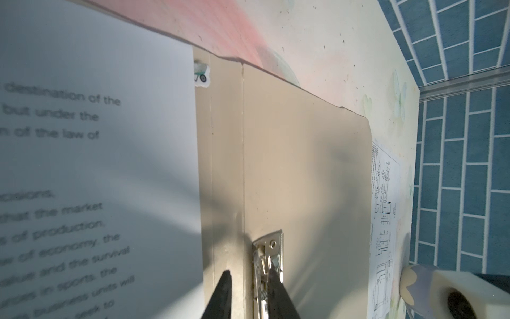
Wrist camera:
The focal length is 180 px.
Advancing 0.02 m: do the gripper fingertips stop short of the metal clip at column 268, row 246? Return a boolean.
true
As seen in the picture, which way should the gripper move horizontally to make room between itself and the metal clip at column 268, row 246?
left
